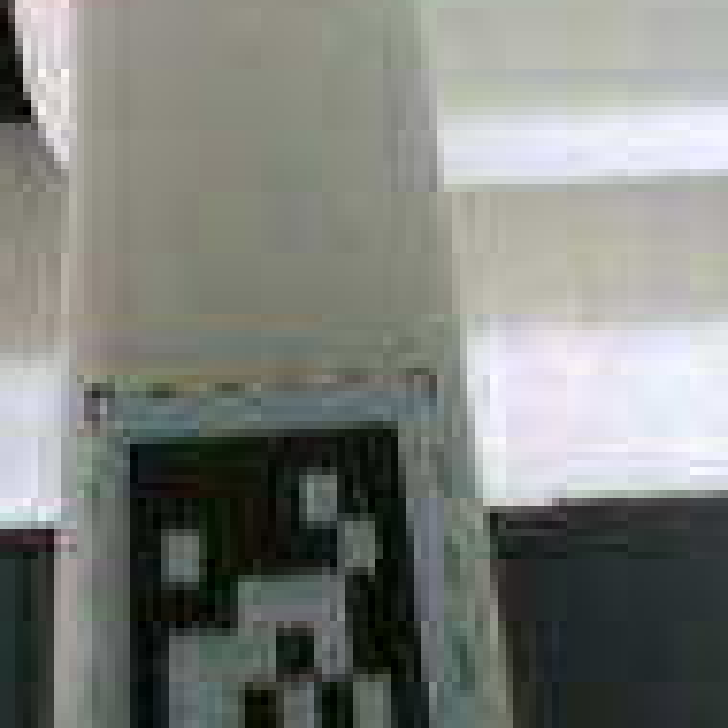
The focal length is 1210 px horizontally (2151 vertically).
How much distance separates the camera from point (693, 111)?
16.7 cm

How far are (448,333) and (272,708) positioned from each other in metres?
0.02

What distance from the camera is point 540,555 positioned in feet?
0.77

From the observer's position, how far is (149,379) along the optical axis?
0.08 m

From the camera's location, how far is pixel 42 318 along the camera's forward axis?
167mm

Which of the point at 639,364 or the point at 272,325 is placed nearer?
the point at 272,325

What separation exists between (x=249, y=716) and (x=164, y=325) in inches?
0.75

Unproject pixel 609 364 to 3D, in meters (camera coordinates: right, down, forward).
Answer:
(0.033, 0.000, 0.171)

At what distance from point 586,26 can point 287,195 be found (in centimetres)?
9.7

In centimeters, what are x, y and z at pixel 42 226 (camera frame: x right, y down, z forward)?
(-4.7, -1.2, 17.4)

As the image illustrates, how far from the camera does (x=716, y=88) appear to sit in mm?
169

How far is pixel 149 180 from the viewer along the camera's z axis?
89mm

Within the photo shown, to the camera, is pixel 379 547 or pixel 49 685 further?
pixel 49 685

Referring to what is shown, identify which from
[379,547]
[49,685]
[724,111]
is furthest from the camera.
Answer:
[49,685]

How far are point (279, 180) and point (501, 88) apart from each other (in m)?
0.08

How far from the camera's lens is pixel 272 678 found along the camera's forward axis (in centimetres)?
7.3

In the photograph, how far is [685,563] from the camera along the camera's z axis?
238 millimetres

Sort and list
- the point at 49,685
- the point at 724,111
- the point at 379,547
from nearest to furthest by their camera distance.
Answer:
the point at 379,547
the point at 724,111
the point at 49,685

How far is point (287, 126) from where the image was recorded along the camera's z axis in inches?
3.64

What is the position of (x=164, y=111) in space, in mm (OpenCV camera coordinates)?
(-15, -11, 92)

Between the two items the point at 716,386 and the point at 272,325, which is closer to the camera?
the point at 272,325

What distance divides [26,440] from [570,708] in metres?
0.13
